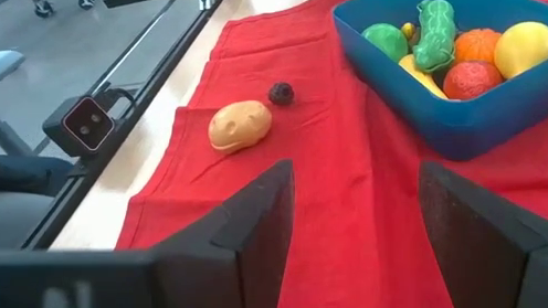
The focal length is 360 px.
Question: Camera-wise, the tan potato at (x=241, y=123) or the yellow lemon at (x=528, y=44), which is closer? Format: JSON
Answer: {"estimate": "yellow lemon"}

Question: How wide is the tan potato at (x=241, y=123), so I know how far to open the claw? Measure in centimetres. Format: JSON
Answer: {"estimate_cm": 3.9}

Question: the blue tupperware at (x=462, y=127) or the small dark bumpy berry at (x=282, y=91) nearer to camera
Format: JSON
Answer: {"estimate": "blue tupperware"}

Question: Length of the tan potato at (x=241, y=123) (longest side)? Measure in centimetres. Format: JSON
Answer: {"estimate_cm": 5.6}

